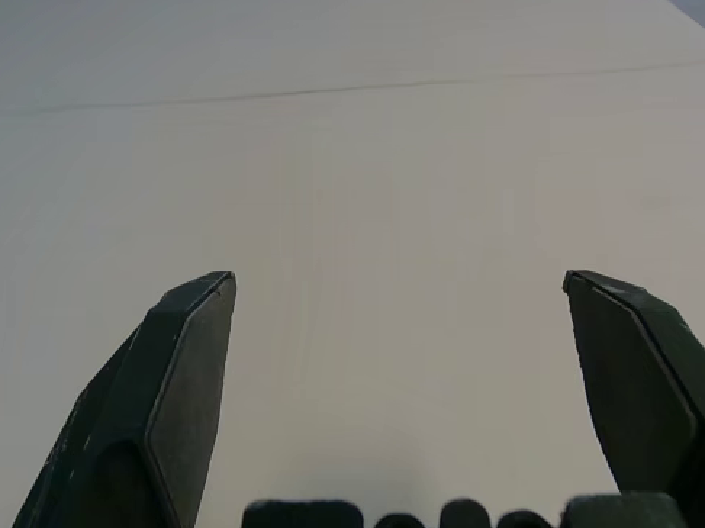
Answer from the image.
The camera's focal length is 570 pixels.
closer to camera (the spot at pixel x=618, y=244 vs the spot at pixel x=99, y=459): the spot at pixel x=99, y=459
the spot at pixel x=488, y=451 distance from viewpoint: 0.207 metres
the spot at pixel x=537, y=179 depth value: 0.338 metres
